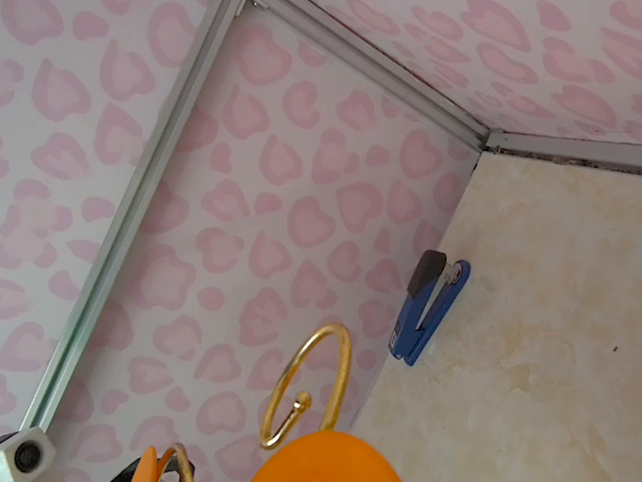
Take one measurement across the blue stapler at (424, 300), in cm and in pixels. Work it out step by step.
Actual span ≈ 13.5 cm
Edge pixels: (392, 355), (446, 264)
Span in pixels = √((446 - 392)² + (355 - 264)²) = 106 px
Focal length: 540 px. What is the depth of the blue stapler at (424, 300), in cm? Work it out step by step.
Depth = focal length × actual span / span in pixels = 540 × 13.5 / 106 = 68.8 cm
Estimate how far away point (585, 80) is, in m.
0.499
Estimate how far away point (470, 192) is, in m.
0.776
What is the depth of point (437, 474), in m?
0.611
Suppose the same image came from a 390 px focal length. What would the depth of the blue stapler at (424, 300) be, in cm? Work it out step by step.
Depth = focal length × actual span / span in pixels = 390 × 13.5 / 106 = 49.7 cm
